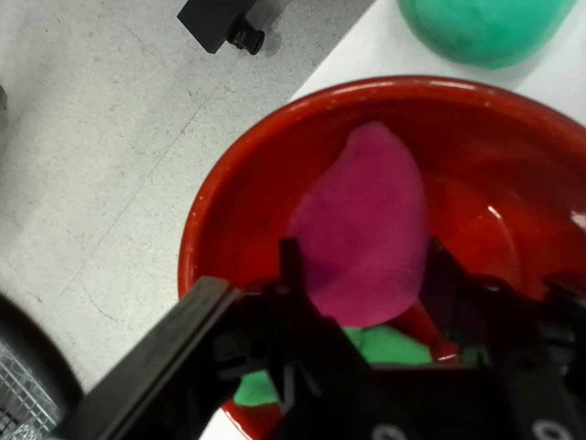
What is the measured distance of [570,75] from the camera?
0.180 m

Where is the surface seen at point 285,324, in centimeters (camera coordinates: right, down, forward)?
(-0.2, 2.6, 11.1)

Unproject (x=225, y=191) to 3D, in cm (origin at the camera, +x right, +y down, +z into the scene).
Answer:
(-2.6, -1.1, 17.2)

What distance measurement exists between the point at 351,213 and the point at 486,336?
62 millimetres

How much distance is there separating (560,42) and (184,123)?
2.186 ft

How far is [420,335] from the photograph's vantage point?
0.194 meters

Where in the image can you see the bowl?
(503, 140)

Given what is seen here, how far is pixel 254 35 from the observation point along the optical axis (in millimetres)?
633

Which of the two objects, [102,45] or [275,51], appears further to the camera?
[102,45]

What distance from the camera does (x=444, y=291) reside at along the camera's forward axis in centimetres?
13.9

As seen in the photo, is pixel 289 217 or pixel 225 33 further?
pixel 225 33

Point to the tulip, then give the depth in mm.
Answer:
(365, 207), 148 mm

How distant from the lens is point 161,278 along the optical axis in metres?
0.858

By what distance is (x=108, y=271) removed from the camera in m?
0.901

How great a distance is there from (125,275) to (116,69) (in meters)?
0.391

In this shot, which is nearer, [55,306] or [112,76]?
[112,76]

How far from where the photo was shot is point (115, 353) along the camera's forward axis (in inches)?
37.12

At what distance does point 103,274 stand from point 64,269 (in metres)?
0.105

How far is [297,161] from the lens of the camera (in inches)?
7.04
